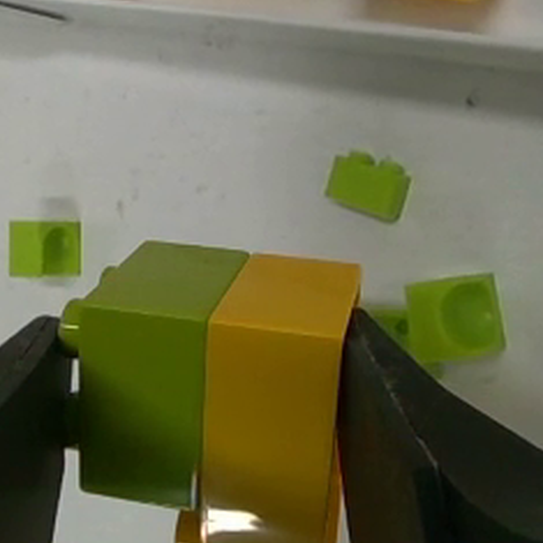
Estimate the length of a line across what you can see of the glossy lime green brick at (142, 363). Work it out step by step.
True span: about 4.2 cm
Endpoints: (114, 494), (168, 244)
Span in the image = sqrt((168 - 114)^2 + (494 - 244)^2) = 256 px
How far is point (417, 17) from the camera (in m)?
0.195
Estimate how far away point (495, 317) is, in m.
0.181
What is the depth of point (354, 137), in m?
0.207
